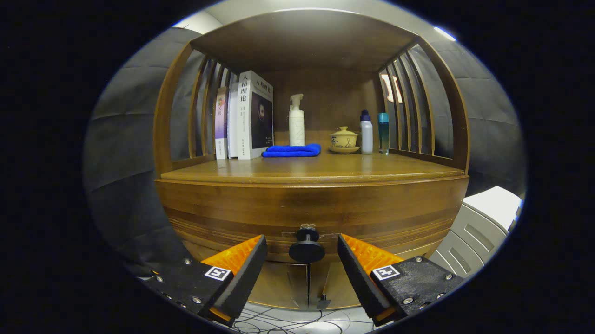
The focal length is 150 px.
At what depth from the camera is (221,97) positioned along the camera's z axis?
32.2 cm

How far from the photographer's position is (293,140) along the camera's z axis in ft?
1.307

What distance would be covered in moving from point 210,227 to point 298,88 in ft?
1.710

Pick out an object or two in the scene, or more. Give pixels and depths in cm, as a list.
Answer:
- closed drawer [311, 206]: 16.4 cm
- cloth [292, 150]: 35.5 cm

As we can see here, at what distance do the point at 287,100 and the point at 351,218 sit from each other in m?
0.468

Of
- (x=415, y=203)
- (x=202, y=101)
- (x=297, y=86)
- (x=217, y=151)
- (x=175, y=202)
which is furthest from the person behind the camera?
(x=297, y=86)

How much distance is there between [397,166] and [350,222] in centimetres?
12.9

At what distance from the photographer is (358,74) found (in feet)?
1.383

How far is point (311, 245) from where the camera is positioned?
0.421 feet

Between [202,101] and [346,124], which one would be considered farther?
[346,124]

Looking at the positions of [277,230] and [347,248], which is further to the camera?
[277,230]

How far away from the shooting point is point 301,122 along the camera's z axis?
390 millimetres

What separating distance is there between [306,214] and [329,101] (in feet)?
1.473

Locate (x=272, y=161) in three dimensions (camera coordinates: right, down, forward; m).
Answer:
(-0.057, -0.025, 0.289)

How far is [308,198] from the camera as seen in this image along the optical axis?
16.3 centimetres

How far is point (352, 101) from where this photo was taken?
45.1 centimetres

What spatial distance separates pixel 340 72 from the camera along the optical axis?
0.425m

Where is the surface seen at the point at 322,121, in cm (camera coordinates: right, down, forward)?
(6.7, -19.5, 47.5)
